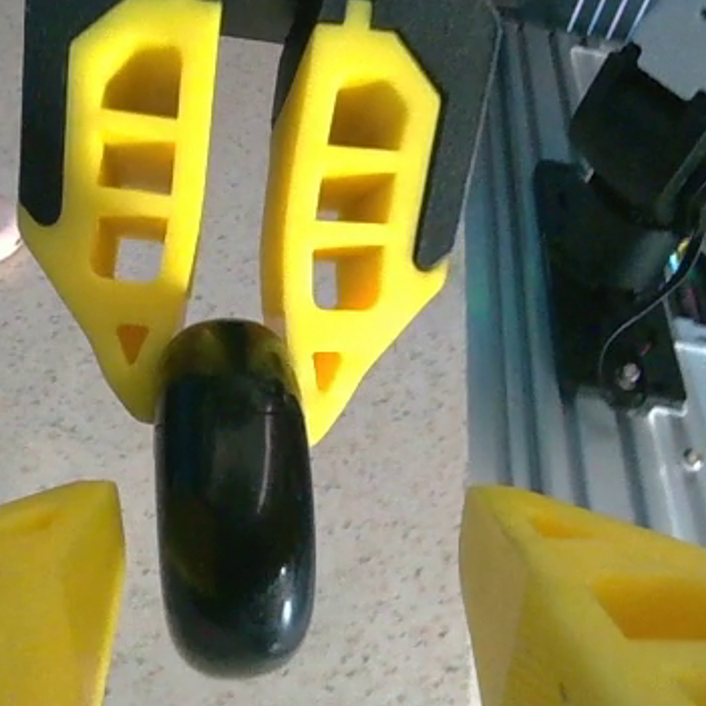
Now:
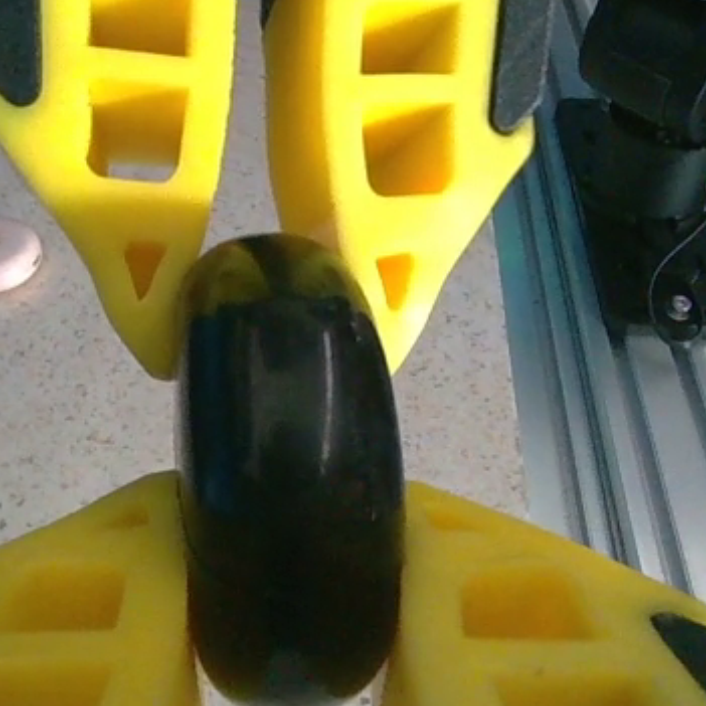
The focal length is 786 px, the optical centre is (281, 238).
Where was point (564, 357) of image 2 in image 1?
[516, 407]
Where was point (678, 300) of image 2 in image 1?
[628, 370]
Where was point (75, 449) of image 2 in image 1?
[39, 434]
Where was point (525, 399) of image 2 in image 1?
[477, 443]
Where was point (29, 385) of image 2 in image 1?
out of view
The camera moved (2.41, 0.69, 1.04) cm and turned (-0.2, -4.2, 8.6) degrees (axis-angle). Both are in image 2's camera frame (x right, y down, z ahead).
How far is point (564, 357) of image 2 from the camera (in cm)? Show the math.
Match in image 1: (516, 407)
Lens distortion: small
Without the rotation = (516, 407) rotated by (0.2, 4.2, -8.6) degrees = (603, 366)
Shift in x = 603 − 564 = 39 px
Pixels from centre = 603 − 281 = 322 px
Depth = (focal length × move right − pixels from centre × move ahead) ÷ shift = (786 × 2.41 − 322 × 1.04) ÷ 39 = (1894.26 − 334.88) ÷ 39 = 1559.38 ÷ 39 = 40.0 cm
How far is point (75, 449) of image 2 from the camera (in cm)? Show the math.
Match in image 1: (39, 434)
Lens distortion: small
Without the rotation = (39, 434) rotated by (0.2, 4.2, -8.6) degrees = (132, 457)
Shift in x = 132 − 75 = 57 px
Pixels from centre = 132 − 281 = -149 px
Depth = (focal length × move right − pixels from centre × move ahead) ÷ shift = (786 × 2.41 − (-149) × 1.04) ÷ 57 = (1894.26 − (-154.96)) ÷ 57 = 2049.22 ÷ 57 = 36.0 cm
